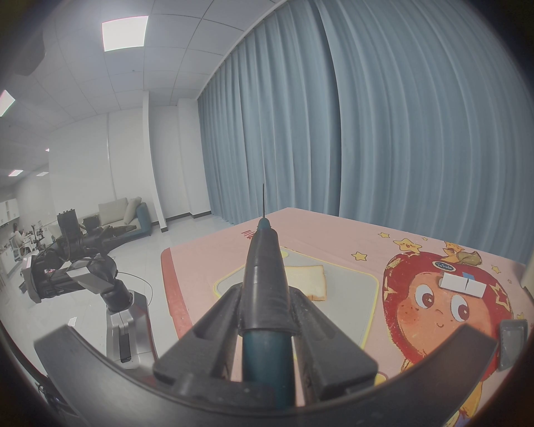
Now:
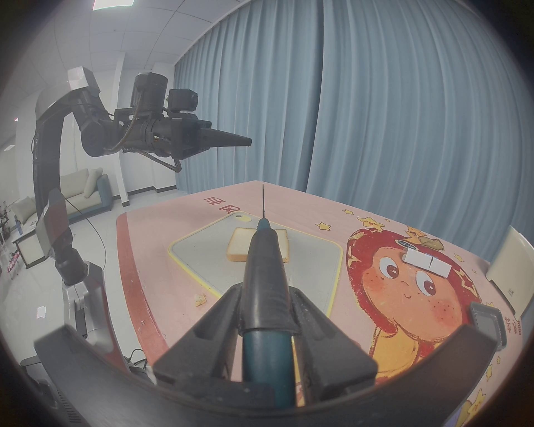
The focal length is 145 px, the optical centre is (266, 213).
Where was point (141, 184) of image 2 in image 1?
[178, 211]
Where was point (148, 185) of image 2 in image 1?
[185, 212]
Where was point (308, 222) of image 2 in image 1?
[344, 253]
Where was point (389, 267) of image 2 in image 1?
[424, 295]
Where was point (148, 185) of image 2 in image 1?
[185, 211]
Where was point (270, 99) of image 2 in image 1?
[292, 123]
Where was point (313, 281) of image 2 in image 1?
[349, 318]
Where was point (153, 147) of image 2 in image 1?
moved
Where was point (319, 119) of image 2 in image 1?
[343, 137]
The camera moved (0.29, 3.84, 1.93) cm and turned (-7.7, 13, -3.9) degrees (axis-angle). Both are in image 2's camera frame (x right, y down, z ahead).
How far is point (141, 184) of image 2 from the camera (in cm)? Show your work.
Same point in image 1: (178, 211)
Lens distortion: too large to triangulate
Estimated depth: about 253.6 cm
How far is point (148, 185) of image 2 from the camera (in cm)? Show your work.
Same point in image 1: (185, 211)
Lens distortion: too large to triangulate
Estimated depth: about 267.8 cm
